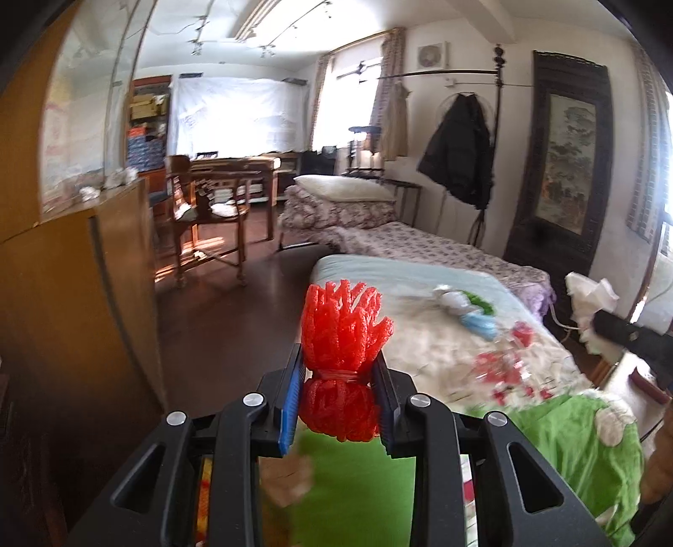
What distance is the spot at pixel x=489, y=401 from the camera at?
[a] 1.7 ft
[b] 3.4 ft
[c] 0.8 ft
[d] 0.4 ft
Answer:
c
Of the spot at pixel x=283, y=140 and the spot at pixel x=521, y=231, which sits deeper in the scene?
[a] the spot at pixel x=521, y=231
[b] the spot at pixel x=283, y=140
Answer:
b
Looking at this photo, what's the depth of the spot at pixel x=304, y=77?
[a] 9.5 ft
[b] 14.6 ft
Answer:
a
